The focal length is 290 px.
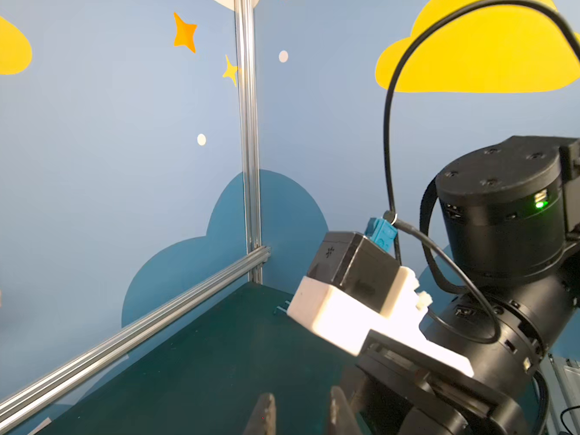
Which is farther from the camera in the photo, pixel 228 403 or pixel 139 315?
pixel 139 315

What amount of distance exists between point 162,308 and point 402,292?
22.76 inches

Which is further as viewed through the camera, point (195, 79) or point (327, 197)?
point (327, 197)

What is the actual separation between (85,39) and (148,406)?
0.540 meters

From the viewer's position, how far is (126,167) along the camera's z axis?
523mm

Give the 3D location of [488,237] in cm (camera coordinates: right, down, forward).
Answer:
(10.4, 1.0, 14.7)

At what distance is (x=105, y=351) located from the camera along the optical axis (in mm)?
488

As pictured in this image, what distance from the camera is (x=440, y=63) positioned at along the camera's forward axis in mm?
547

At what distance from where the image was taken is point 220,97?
26.67 inches

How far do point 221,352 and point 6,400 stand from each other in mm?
315

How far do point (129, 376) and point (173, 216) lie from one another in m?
0.291

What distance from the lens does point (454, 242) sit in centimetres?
16.8

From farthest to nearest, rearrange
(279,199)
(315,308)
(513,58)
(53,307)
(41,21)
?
1. (279,199)
2. (513,58)
3. (53,307)
4. (41,21)
5. (315,308)

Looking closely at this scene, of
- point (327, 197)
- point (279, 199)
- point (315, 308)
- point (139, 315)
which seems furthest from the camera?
point (279, 199)

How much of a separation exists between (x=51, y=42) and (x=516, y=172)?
549 millimetres

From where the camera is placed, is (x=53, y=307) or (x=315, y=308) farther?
(x=53, y=307)

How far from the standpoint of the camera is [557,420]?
0.450 m

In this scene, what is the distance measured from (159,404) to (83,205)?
1.076 ft

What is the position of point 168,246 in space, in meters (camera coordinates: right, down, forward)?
(-0.256, 0.059, 0.619)

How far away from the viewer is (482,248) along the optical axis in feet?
0.497

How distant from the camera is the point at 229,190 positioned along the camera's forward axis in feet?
2.447

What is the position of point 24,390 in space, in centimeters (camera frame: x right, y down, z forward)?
(-37.5, 22.9, 41.0)

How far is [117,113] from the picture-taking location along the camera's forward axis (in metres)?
0.496
